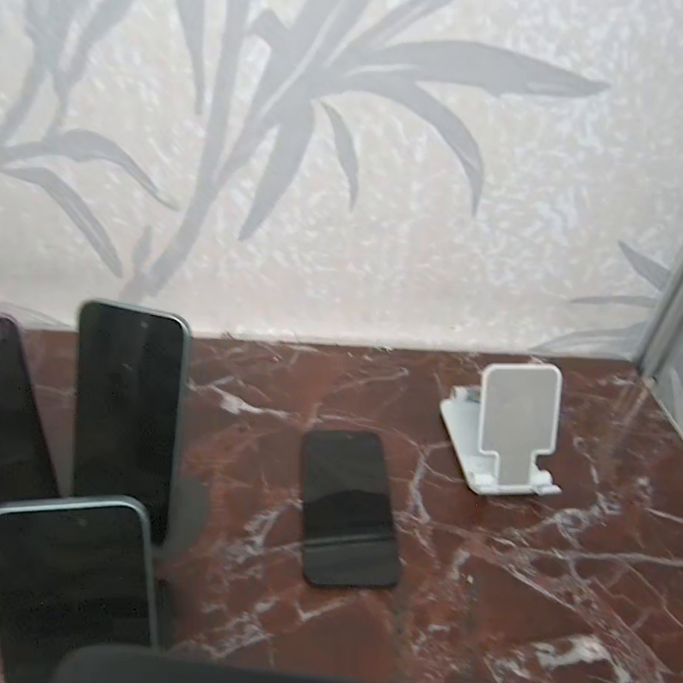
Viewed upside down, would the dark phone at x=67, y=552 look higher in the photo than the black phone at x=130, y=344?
yes
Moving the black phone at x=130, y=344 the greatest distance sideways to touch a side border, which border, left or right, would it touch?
right
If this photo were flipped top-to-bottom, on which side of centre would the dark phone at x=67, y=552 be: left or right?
left
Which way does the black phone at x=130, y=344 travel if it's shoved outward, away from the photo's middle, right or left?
left
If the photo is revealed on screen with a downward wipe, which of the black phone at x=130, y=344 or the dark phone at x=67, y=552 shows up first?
the black phone
